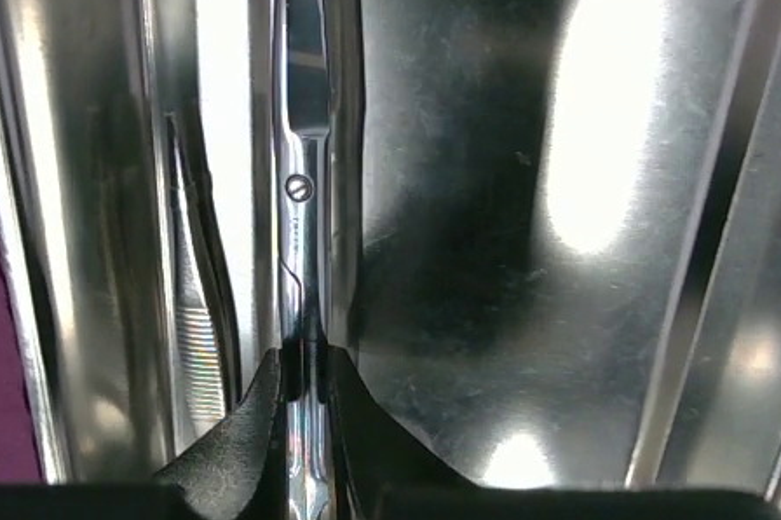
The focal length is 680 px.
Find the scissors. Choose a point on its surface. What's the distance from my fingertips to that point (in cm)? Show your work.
Where the fingertips would meet: at (311, 372), depth ≈ 14.9 cm
Scissors: at (302, 91), depth ≈ 13.0 cm
Ahead = object depth − fingertip depth = 13.0 − 14.9 = -1.9 cm
Right of the fingertips ≈ -0.2 cm
Down from the fingertips ≈ -5.6 cm
Straight-line distance = √(ahead² + right² + down²) = √((-1.9)² + (-0.2)² + (-5.6)²) = 5.9 cm
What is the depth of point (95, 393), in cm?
17.3
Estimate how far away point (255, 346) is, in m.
0.16
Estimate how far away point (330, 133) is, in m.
0.13
